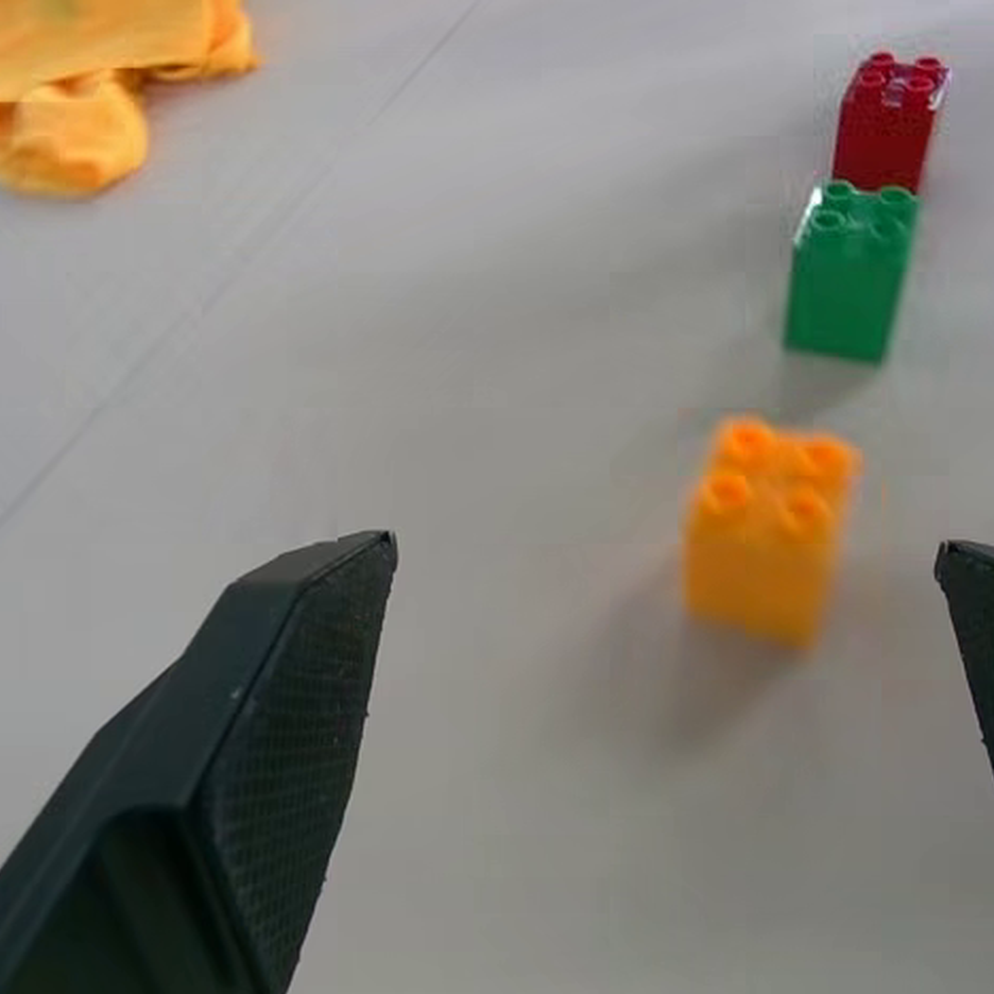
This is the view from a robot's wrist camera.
how wide would u say the orange-yellow cube located at (769, 527) is
(A) 32 mm
(B) 13 mm
(C) 8 mm
(D) 20 mm
A
Give me the range from the camera to the green cube located at (850, 264).
(A) 314 mm
(B) 629 mm
(C) 444 mm
(D) 222 mm
D
Need to know how long the orange-yellow cube located at (769, 527) is before moving on.
(A) 25 mm
(B) 47 mm
(C) 13 mm
B
Which one is less deep in the scene, the orange-yellow cube located at (769, 527) or the red cube located at (890, 117)?
(A) the red cube
(B) the orange-yellow cube
B
